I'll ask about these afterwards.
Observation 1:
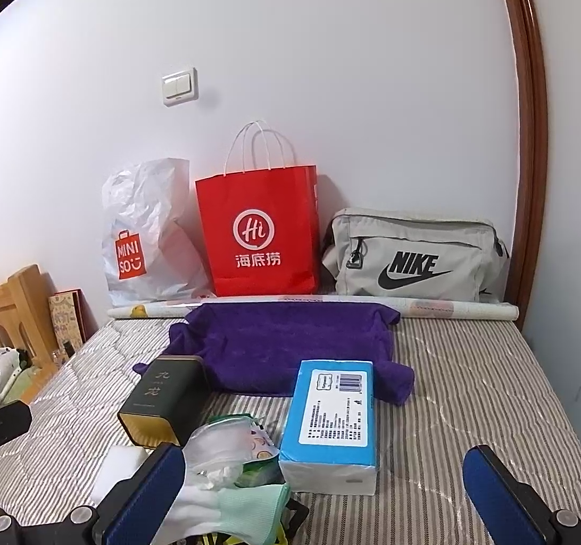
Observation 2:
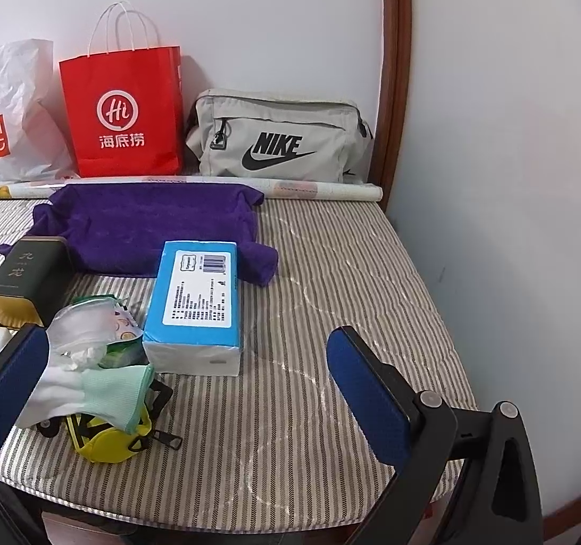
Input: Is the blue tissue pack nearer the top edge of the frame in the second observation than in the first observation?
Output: yes
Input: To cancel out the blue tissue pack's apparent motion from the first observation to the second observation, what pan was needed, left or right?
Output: left
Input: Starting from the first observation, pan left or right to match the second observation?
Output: right
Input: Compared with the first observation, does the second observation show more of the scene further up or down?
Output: down
